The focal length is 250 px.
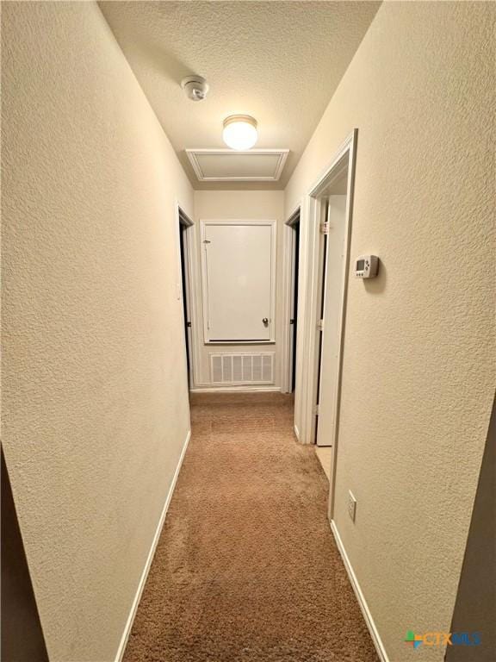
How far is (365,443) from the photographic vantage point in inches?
42.5

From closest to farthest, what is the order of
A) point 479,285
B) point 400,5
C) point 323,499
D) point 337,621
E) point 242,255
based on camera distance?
point 479,285, point 400,5, point 337,621, point 323,499, point 242,255

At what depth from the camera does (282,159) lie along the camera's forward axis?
6.93 feet

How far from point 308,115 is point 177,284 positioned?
145cm

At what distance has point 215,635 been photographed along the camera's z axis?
3.46 feet

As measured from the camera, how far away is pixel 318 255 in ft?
6.57

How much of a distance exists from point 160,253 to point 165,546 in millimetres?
1718

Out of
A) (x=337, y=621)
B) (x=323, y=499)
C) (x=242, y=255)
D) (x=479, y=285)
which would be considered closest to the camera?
(x=479, y=285)

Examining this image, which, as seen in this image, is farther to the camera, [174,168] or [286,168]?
[286,168]

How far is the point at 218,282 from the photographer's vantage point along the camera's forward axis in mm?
3102

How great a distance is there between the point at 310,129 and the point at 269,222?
50.6 inches

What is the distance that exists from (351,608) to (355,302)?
1.38m

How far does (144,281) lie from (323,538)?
175 centimetres

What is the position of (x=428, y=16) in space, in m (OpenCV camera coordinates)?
(0.48, -0.84, 0.68)

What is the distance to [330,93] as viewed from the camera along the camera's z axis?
53.7 inches

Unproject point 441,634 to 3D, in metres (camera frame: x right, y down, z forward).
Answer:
(0.51, 0.80, 0.66)

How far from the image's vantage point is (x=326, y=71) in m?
1.21

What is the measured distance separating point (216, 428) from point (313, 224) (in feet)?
6.85

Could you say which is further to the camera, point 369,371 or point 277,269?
point 277,269

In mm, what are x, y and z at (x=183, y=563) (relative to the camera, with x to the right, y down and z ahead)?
(-338, 1224, 1336)

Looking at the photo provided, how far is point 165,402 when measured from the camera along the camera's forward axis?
1676 millimetres

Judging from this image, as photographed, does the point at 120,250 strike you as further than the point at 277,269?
No

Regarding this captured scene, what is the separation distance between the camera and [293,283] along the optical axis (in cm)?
303
